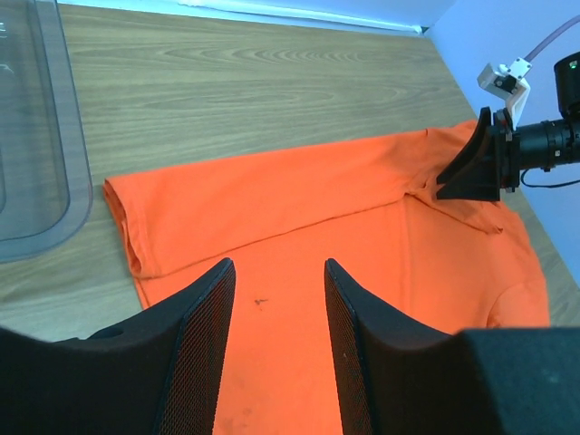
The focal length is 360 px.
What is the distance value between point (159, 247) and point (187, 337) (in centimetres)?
26.0

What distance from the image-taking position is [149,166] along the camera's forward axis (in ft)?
1.183

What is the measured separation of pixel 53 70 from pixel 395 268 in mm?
405

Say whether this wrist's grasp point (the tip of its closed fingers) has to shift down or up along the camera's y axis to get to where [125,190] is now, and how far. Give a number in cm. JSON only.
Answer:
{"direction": "up", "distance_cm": 4.5}

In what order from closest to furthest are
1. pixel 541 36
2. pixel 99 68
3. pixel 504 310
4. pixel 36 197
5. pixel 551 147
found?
pixel 36 197 < pixel 99 68 < pixel 551 147 < pixel 504 310 < pixel 541 36

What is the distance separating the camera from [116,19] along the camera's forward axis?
412 millimetres

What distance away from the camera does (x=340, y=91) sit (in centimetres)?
55.0

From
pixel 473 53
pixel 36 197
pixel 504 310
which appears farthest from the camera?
pixel 473 53

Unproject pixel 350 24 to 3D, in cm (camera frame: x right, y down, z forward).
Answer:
(10.5, -36.4, 64.5)

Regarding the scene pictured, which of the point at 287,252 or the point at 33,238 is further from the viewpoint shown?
the point at 287,252

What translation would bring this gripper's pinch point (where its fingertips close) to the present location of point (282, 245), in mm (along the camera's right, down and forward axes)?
(-6, 9, 244)

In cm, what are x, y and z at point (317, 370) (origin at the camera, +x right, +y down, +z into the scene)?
(2.5, 14.9, 35.6)

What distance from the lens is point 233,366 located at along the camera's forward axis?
1.054ft

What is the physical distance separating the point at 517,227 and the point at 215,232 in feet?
1.742

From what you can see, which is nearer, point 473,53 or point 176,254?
point 176,254

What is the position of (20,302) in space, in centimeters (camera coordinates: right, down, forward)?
(-21.0, 6.1, 27.0)

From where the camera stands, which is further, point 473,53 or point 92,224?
point 473,53

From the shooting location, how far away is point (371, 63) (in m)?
0.620

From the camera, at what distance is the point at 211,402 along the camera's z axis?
108 millimetres

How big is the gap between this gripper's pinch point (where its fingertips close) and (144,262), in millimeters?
202

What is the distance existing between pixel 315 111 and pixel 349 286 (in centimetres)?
43.4

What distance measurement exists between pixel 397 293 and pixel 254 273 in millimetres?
189

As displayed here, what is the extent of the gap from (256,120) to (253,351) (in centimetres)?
27.7

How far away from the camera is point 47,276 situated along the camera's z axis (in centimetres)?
28.4

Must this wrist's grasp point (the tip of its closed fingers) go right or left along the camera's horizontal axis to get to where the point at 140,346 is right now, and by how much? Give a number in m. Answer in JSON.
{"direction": "left", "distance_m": 0.020}

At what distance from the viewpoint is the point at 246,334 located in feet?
1.107

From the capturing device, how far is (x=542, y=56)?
649 millimetres
